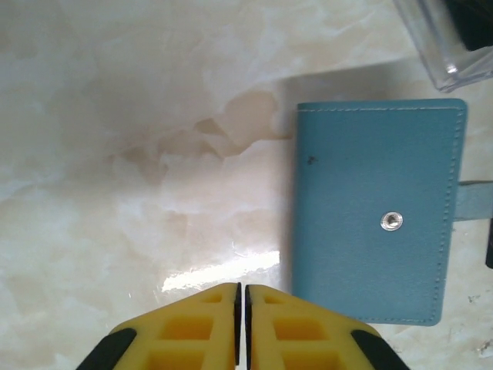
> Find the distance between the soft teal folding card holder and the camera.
approximately 12.9 cm
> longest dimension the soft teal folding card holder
approximately 10.3 cm
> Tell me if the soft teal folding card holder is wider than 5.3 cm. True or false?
true
